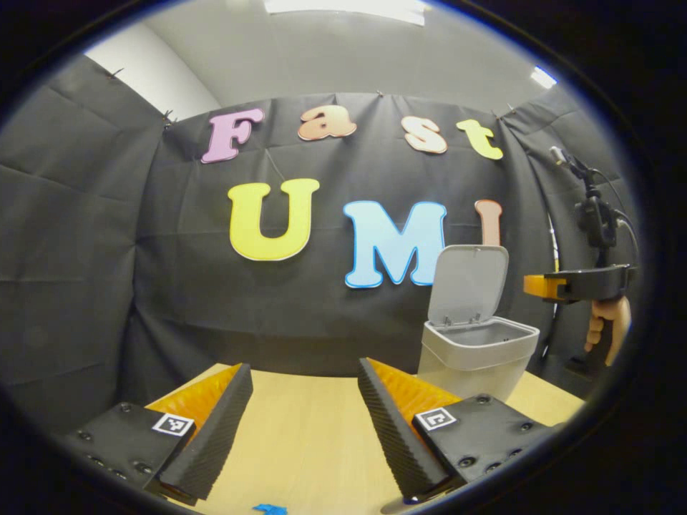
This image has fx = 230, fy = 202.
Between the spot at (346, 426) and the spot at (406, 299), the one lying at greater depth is the spot at (406, 299).
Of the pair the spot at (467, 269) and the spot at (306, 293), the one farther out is the spot at (306, 293).
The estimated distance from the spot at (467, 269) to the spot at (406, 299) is 0.302 m.
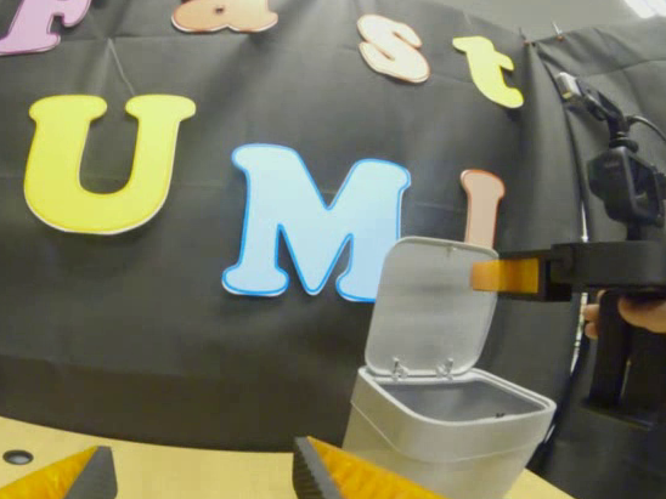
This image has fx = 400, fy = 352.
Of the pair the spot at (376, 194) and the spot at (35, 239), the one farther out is the spot at (376, 194).
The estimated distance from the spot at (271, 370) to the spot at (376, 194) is 0.474 m.
